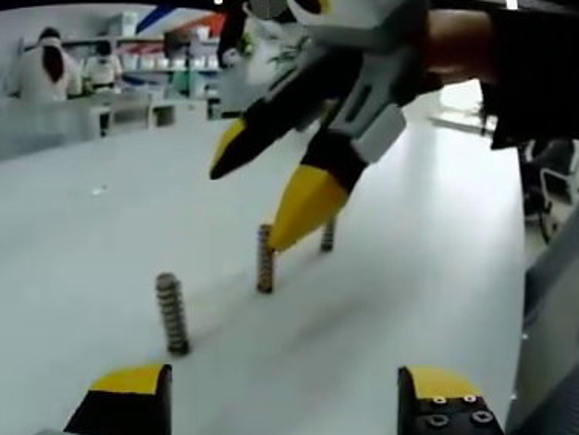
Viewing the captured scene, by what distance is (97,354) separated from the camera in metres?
0.180

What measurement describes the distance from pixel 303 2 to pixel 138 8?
490.7 centimetres

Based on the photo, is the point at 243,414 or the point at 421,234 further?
the point at 421,234

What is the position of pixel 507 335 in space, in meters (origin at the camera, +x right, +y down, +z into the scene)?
(0.178, 0.097, 0.210)

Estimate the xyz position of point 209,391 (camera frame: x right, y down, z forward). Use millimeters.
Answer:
(-47, 102, 169)

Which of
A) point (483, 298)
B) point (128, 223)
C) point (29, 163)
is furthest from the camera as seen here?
point (29, 163)

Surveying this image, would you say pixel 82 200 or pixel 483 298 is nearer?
pixel 483 298

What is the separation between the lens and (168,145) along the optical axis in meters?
0.854

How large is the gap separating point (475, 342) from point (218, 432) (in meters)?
0.192

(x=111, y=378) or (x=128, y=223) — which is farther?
(x=128, y=223)

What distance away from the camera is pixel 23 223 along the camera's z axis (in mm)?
347

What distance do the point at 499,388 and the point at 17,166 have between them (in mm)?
1041

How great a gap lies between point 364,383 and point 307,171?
0.133m

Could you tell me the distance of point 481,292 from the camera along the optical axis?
0.880 ft

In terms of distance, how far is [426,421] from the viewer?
70 millimetres

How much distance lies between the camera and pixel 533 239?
2228 millimetres

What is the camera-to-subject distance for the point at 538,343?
8.18 inches

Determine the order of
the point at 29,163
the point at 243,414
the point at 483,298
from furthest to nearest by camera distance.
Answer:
1. the point at 29,163
2. the point at 483,298
3. the point at 243,414

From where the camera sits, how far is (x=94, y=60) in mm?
3254

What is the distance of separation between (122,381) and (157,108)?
329.2 cm

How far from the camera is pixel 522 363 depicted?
19.8 cm

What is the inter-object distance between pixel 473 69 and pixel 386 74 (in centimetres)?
7.8

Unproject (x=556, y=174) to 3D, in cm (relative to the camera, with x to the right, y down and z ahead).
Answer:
(263.9, -42.2, 240.1)
